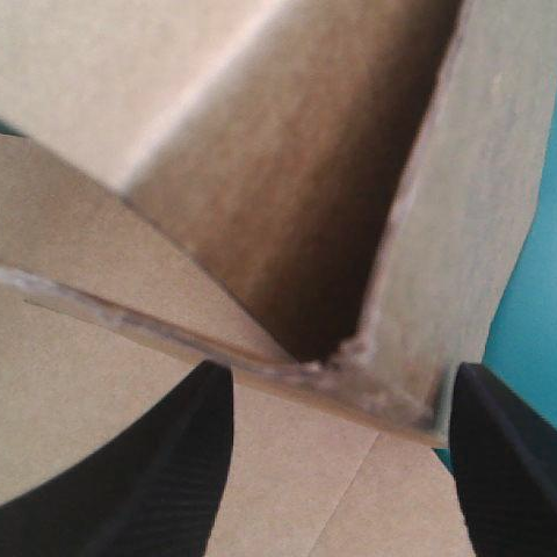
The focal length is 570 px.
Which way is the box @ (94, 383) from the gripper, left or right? left
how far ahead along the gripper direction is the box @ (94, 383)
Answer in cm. about 16.1 cm
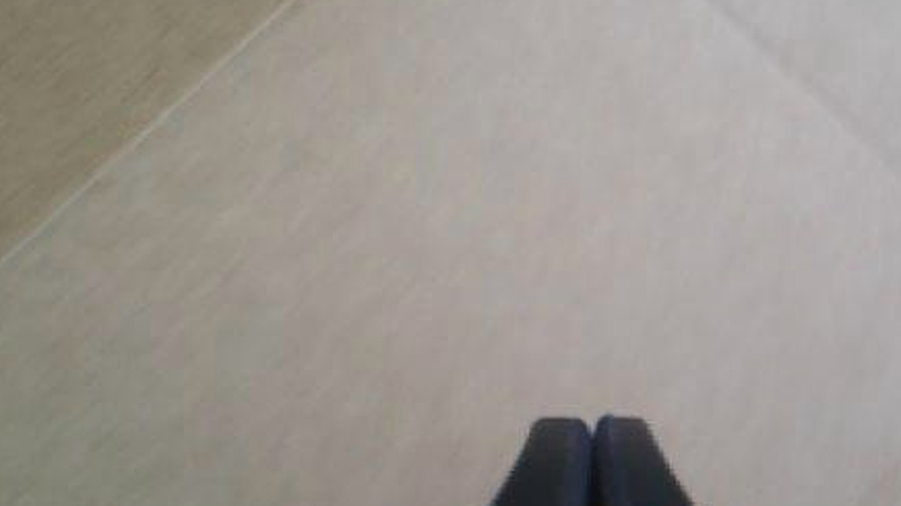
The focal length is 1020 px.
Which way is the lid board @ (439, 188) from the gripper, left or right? left
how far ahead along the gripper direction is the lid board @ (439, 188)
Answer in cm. about 16.2 cm
